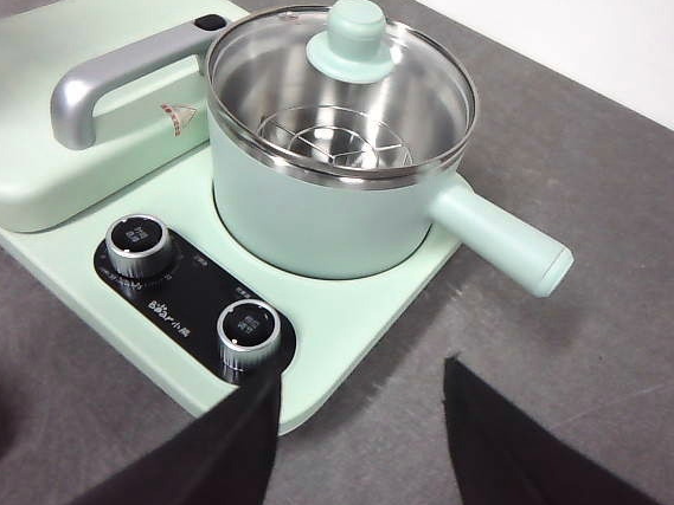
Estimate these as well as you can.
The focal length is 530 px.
is there a chrome handle here
Yes

How far is the surface at (530, 384) from me, looking through this camera? In centimeters, please.
Approx. 36.9 cm

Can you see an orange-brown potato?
No

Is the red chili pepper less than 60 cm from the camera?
I'd need a view that shows the red chili pepper, and this one doesn't.

From the camera, how far is the mint knob? In centimeters, please.
Approx. 28.1 cm

Find the depth of the surface at (44, 2). In centimeters, please.
Approx. 57.2 cm

